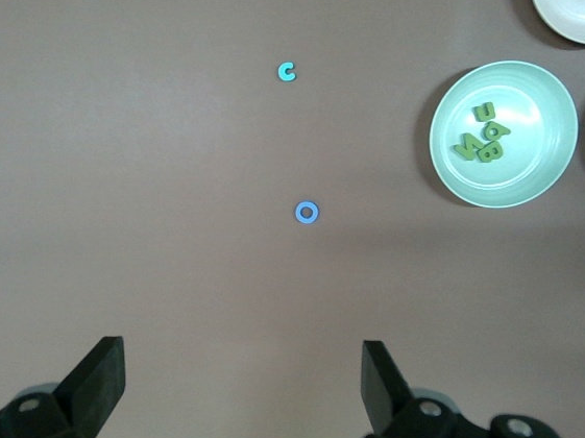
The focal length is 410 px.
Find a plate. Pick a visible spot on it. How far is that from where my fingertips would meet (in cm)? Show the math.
Where the fingertips would meet: pixel (243, 359), depth ≈ 16.4 cm
Plate: pixel (506, 124), depth ≈ 56.3 cm
Forward = object depth - fingertip depth = 56.3 - 16.4 = 39.9 cm
Right of the fingertips ≈ 34.3 cm
Down from the fingertips ≈ -17.8 cm
Distance = √(forward² + right² + down²) = √(39.9² + 34.3² + (-17.8)²) = 55.5 cm
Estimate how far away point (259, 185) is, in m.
0.60
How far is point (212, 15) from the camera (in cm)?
55.8
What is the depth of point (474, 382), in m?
0.64
